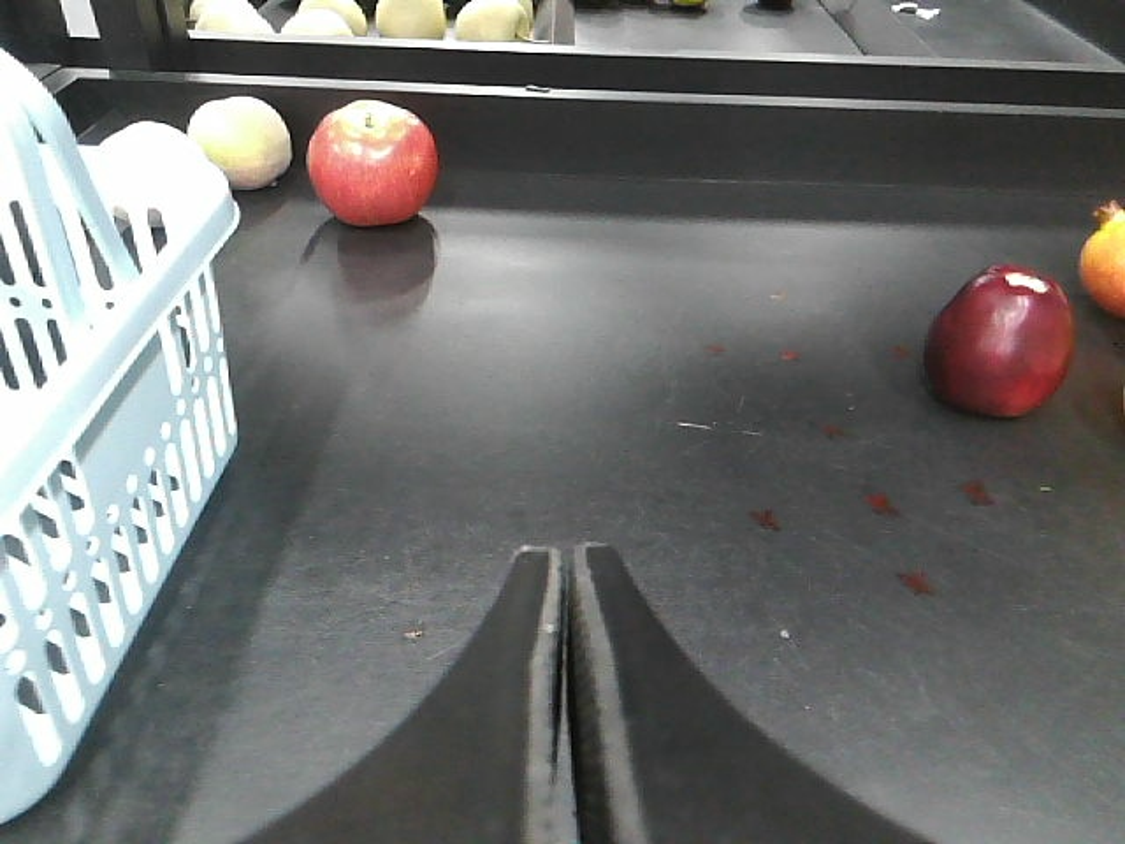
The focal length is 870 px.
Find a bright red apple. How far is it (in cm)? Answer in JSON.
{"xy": [373, 153], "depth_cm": 65.4}
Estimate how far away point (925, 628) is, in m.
0.40
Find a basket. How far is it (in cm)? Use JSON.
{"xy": [118, 431], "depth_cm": 32.3}
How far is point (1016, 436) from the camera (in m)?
0.51
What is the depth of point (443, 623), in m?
0.39
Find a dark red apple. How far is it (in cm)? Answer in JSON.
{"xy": [1002, 338], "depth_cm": 48.8}
